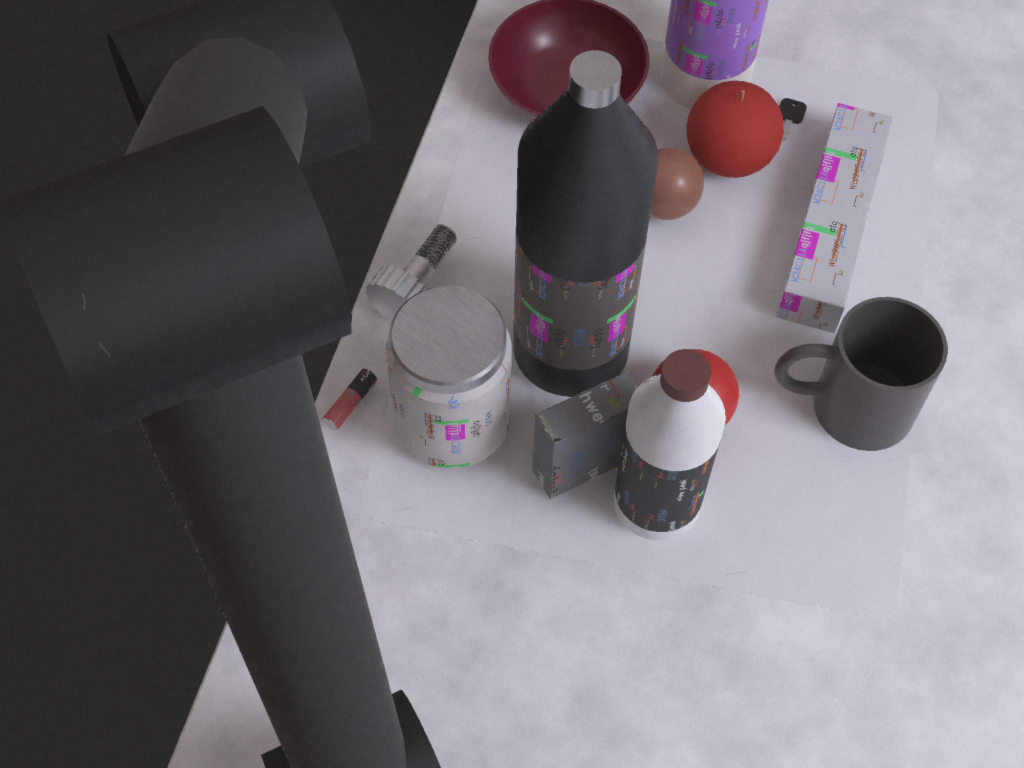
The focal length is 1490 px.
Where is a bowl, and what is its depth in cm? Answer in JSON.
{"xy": [551, 45], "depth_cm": 126.6}
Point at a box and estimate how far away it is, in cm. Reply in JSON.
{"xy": [835, 219], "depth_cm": 114.5}
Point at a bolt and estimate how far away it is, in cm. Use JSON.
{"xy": [413, 275], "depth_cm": 112.1}
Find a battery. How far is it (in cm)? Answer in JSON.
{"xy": [349, 399], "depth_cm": 109.1}
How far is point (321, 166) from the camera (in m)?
1.989
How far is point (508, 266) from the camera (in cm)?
116.6
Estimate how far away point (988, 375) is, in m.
1.123
